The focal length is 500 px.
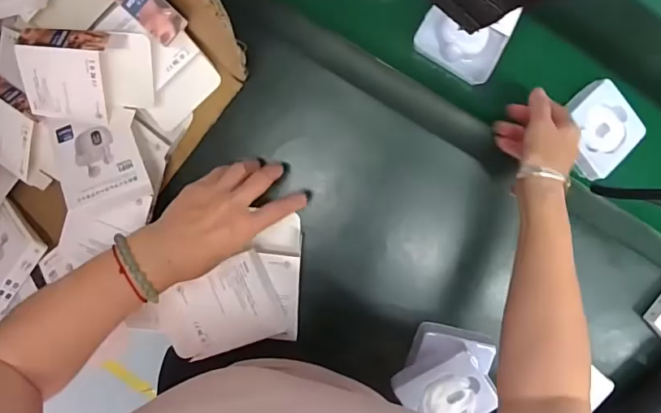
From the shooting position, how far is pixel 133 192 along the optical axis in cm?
45.1

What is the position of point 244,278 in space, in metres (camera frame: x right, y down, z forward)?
(-0.084, 0.072, 0.482)

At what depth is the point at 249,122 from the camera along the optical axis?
53.9 cm

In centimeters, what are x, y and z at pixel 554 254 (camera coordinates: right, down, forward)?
(18.3, 4.6, 38.7)

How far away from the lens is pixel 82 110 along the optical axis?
17.40 inches

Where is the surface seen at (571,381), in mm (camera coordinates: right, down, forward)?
(178, 145, 340)

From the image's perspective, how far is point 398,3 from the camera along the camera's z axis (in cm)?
50.8

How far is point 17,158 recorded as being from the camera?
0.47m

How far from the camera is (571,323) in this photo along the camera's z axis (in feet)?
1.19

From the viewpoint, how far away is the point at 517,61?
502 mm

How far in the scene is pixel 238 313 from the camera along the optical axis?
48.2 centimetres

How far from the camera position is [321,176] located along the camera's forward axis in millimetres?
555

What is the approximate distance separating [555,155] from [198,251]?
0.32 m
